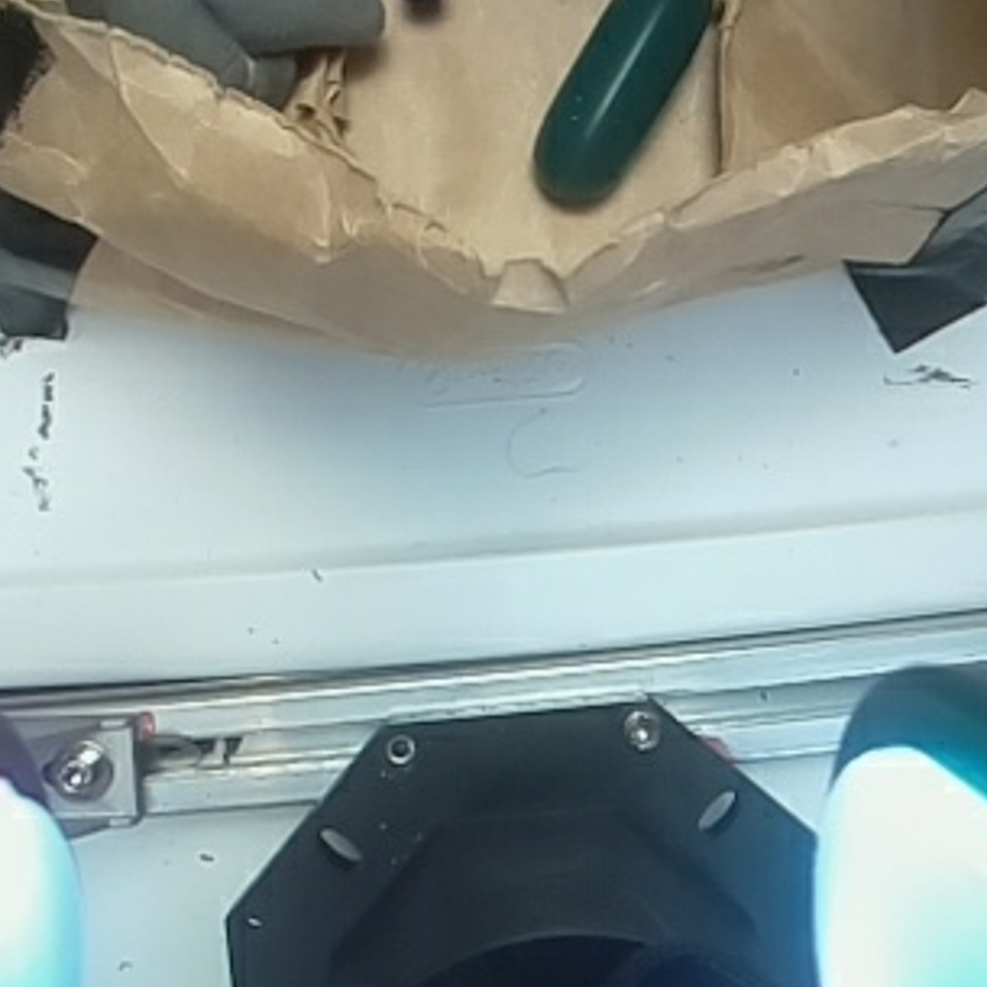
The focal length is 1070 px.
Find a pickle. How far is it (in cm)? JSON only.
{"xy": [622, 72], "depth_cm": 27.0}
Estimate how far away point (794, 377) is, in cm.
28.1
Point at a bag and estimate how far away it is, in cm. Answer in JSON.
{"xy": [386, 266], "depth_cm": 15.9}
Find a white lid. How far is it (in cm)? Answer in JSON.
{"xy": [487, 496], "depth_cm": 28.1}
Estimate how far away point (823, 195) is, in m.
0.16
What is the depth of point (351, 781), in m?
0.27
